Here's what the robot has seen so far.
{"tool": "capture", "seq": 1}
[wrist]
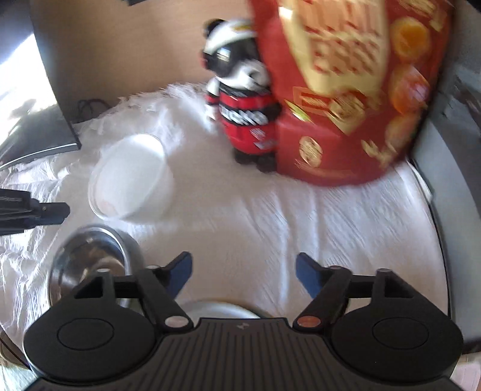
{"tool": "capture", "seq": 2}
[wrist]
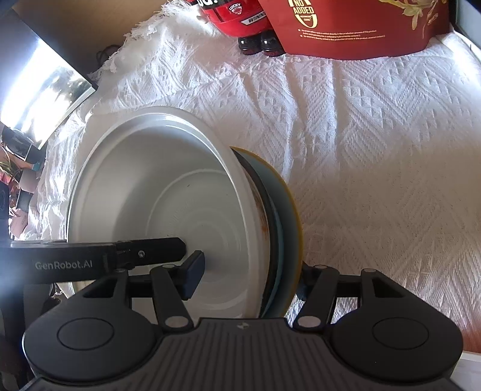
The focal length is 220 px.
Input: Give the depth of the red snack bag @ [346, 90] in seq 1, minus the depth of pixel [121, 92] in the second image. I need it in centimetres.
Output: -17.9 centimeters.
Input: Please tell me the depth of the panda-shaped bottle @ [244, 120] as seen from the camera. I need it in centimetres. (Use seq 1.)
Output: Approx. 28.1 centimeters.
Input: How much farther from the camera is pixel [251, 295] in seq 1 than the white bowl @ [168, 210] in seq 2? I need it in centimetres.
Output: 11.4 centimeters.
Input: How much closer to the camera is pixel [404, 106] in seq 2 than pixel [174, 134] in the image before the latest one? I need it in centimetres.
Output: 22.4 centimeters.
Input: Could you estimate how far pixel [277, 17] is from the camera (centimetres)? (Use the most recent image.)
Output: Approx. 18.8 centimeters.
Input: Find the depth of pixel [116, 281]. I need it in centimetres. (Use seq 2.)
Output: Approx. 7.3 centimeters.
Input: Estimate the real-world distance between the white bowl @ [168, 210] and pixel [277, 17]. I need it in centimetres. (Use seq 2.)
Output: Approx. 23.8 centimeters.
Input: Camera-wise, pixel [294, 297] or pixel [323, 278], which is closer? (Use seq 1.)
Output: Pixel [323, 278].
